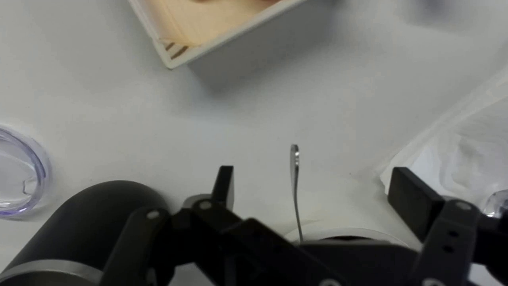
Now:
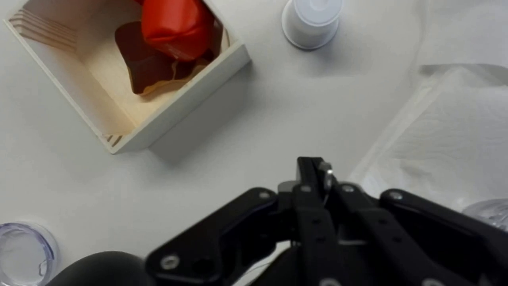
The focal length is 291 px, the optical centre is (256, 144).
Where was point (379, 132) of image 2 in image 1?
[451, 104]
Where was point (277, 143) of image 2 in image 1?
[343, 93]
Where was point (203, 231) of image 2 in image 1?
on the gripper
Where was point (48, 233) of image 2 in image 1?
[37, 146]
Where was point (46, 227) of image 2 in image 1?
[34, 137]
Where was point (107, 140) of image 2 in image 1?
[165, 47]
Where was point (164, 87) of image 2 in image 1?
out of view
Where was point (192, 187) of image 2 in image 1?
[233, 123]
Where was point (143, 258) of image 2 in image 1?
[158, 191]
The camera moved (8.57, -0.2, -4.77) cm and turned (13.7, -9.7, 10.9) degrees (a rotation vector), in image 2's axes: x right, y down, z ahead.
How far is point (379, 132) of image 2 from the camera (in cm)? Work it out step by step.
In image 1: (451, 104)
Lens distortion: small
Without the rotation = (451, 104) rotated by (-13.7, 9.7, -10.9) degrees = (520, 127)
Shift in x = 520 - 379 = 141 px
Pixels from centre = 520 - 256 = 264 px
Depth = (focal length × move right - pixels from centre × move ahead) / shift = (291 × 8.57 - 264 × (-4.77)) / 141 = (2493.87 - (-1259.28)) / 141 = 3753.15 / 141 = 26.6 cm
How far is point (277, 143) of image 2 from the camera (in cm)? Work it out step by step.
In image 1: (343, 93)
Lens distortion: small
Without the rotation = (343, 93) rotated by (-13.7, 9.7, -10.9) degrees = (392, 141)
Shift in x = 392 - 277 = 115 px
Pixels from centre = 392 - 256 = 136 px
Depth = (focal length × move right - pixels from centre × move ahead) / shift = (291 × 8.57 - 136 × (-4.77)) / 115 = (2493.87 - (-648.72)) / 115 = 3142.59 / 115 = 27.3 cm
